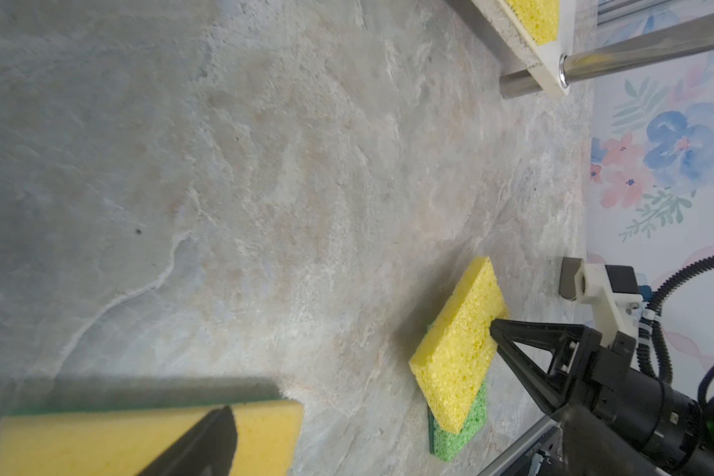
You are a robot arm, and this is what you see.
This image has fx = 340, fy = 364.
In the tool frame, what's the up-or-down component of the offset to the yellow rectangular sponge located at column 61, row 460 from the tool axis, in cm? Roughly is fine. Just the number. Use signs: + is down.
3
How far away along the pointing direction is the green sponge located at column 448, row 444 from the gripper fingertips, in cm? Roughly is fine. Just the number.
13
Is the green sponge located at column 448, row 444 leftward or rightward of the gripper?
right
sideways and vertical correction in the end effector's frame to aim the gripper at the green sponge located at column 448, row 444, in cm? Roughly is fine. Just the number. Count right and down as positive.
[5, 20]
